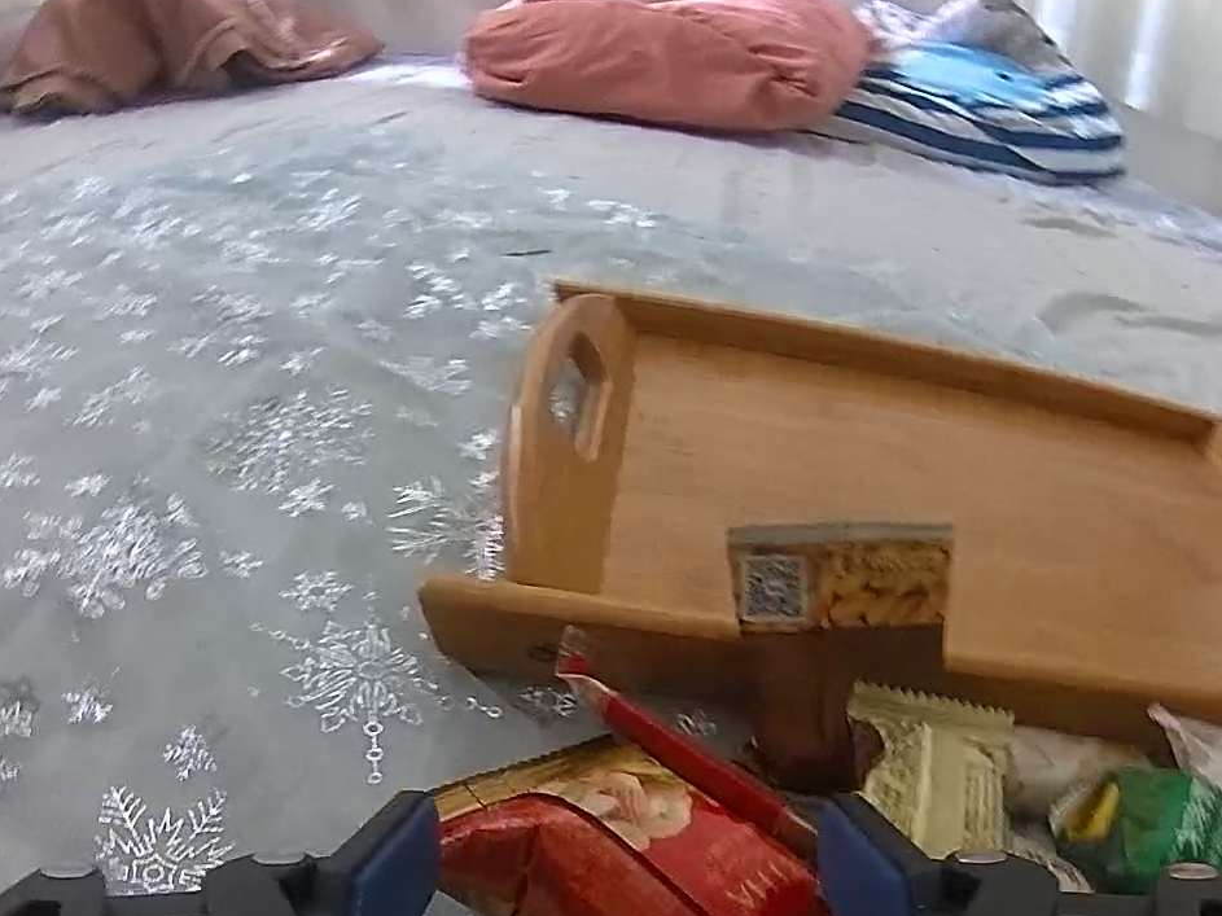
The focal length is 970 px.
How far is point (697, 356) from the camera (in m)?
0.425
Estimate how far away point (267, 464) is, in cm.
30.9
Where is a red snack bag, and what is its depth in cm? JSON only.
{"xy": [655, 902], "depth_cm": 15.4}
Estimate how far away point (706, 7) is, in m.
1.107
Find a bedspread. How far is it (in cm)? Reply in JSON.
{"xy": [34, 485], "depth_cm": 28.3}
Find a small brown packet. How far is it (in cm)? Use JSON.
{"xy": [837, 604], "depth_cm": 22.2}
